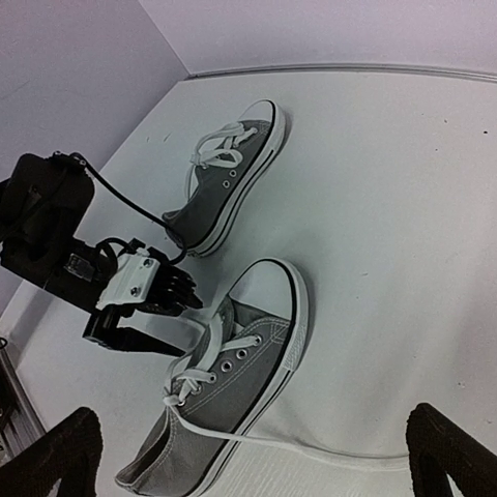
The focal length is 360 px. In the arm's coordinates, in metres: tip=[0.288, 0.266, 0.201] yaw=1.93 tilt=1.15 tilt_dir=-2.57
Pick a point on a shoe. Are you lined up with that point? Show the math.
Shoe: pixel (224, 173)
Spot straight below the gripper: (366, 452)
Gap right in the picture ≈ -0.109 m
Gap up in the picture ≈ 0.307 m
Picture right, in the arm's axes = (cos(yaw), sin(yaw)) = (cos(1.93), sin(1.93)) = (-0.352, 0.936)
Picture up, in the arm's axes = (-sin(yaw), cos(yaw)) = (-0.936, -0.352)
Move = gap right · picture right + gap up · picture up = -0.109 · (-0.352, 0.936) + 0.307 · (-0.936, -0.352) = (-0.249, -0.210) m
Target = tip + move = (0.288, 0.266) + (-0.249, -0.210) = (0.039, 0.056) m
Distance to move = √((-0.249)² + (-0.210)²) = 0.326 m
Lined up (within 0.02 m)? 0.326 ≥ 0.02, so no
